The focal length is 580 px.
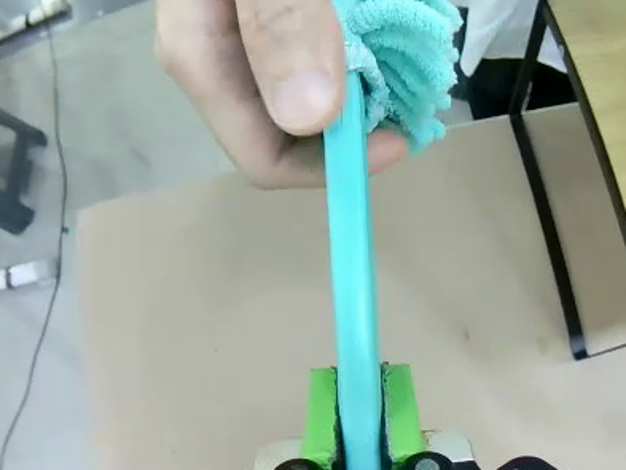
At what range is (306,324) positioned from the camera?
17.36 inches

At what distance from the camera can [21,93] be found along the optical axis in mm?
1772

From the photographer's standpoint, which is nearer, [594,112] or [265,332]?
[594,112]

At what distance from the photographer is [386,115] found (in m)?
0.145

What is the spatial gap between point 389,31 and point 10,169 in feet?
5.639

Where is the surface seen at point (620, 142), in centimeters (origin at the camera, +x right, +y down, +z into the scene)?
(16.1, -4.9, 27.2)

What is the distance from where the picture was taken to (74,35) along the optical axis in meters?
1.798

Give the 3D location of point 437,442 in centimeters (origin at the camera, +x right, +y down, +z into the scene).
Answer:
(2.6, 4.4, 11.6)

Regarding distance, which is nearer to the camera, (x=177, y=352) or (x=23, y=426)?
(x=177, y=352)

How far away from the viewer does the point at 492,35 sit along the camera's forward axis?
552mm

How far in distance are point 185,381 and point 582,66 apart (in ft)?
1.192

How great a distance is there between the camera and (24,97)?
1.763 metres

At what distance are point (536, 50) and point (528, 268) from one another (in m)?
0.163

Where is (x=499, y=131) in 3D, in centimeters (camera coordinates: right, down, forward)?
(15.4, -8.6, 45.7)

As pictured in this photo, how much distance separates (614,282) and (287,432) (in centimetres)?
27.6

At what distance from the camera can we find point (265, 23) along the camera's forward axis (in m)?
0.120

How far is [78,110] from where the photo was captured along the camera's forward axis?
5.545 ft

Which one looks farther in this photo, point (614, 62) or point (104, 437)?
point (104, 437)

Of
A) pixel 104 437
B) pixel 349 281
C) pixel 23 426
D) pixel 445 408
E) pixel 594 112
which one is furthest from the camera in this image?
pixel 23 426

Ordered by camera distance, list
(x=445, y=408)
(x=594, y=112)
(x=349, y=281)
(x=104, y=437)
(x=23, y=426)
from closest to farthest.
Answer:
1. (x=349, y=281)
2. (x=594, y=112)
3. (x=445, y=408)
4. (x=104, y=437)
5. (x=23, y=426)

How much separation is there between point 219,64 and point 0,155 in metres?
1.812

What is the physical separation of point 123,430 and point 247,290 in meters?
0.158

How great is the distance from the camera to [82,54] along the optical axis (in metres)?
1.763
